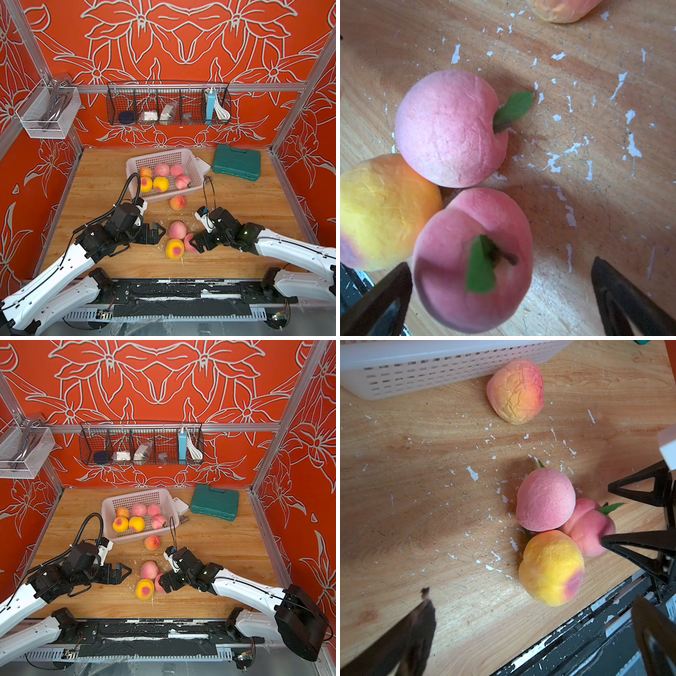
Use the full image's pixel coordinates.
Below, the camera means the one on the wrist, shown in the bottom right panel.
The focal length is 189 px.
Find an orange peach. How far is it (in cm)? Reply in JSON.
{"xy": [515, 391], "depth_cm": 22.0}
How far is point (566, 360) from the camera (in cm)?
34.7
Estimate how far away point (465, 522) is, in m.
0.234
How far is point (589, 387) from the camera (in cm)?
36.8
